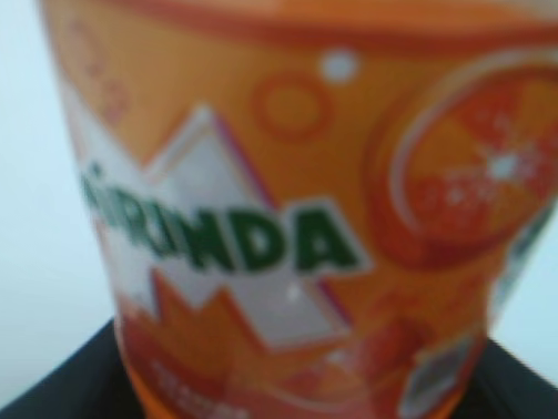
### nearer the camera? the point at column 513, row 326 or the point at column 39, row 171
The point at column 513, row 326.

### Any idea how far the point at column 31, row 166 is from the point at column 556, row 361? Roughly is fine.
24 centimeters.

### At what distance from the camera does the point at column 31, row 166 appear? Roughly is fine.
27 centimeters.

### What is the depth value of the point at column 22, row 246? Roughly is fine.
23 centimeters.

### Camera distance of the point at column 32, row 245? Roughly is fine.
24 centimeters.

